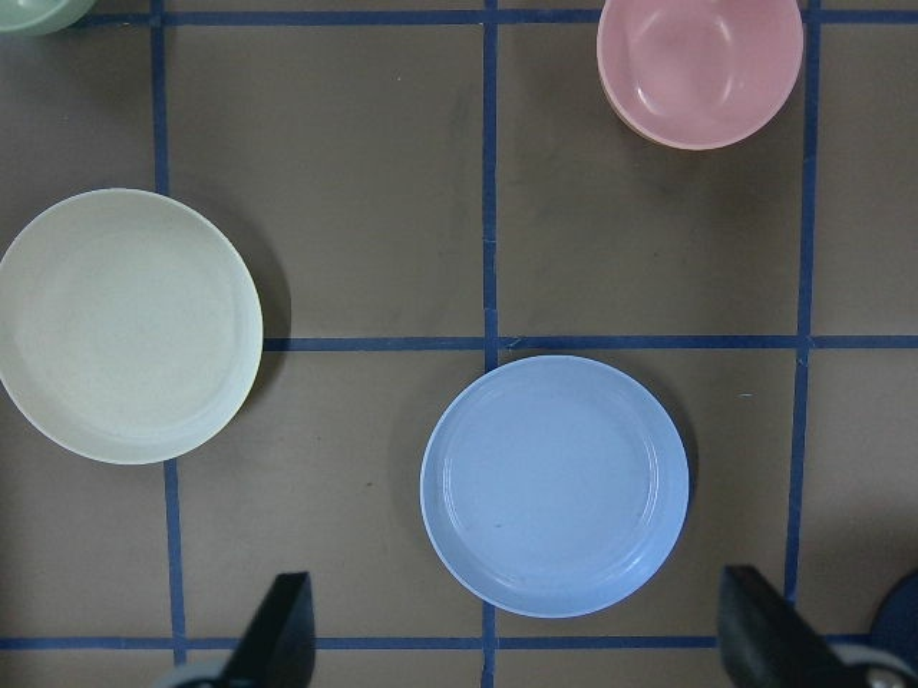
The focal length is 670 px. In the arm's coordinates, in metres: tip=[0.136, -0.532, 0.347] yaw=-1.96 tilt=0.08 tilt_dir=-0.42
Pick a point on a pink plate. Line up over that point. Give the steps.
Pink plate: at (696, 72)
Spot straight below the gripper: (478, 407)
Error right in the picture: about 0.163 m
Error up in the picture: about 0.242 m
Picture right, in the arm's axes = (cos(yaw), sin(yaw)) = (cos(-1.96), sin(-1.96)) = (-0.379, -0.925)
Picture up, in the arm's axes = (-sin(yaw), cos(yaw)) = (0.925, -0.379)
Move = error right * picture right + error up * picture up = 0.163 * (-0.379, -0.925) + 0.242 * (0.925, -0.379) = (0.162, -0.242) m
New position = tip + move = (0.136, -0.532) + (0.162, -0.242) = (0.298, -0.774) m
Length of the move = sqrt(0.162^2 + (-0.242)^2) = 0.291 m
Lined up before the move (within 0.02 m)? 0.291 >= 0.02, so no
